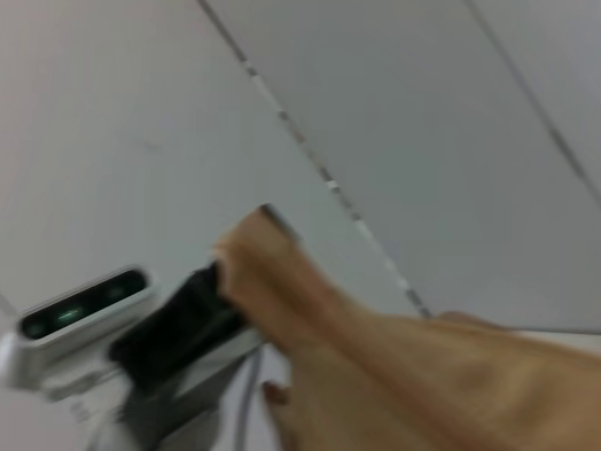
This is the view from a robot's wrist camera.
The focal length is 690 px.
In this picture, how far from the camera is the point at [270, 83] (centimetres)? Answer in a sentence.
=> The estimated depth of the point at [270, 83] from the camera is 89.1 centimetres.
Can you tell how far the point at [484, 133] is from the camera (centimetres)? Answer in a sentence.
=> The z-distance from the camera to the point at [484, 133] is 64.2 centimetres.
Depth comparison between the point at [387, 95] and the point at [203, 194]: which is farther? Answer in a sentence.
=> Between the point at [387, 95] and the point at [203, 194], the greater distance from the camera belongs to the point at [203, 194].
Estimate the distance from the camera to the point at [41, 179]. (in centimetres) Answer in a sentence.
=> Measured from the camera, the point at [41, 179] is 83.1 centimetres away.
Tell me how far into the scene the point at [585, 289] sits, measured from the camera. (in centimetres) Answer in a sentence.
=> The point at [585, 289] is at a depth of 66.9 centimetres.
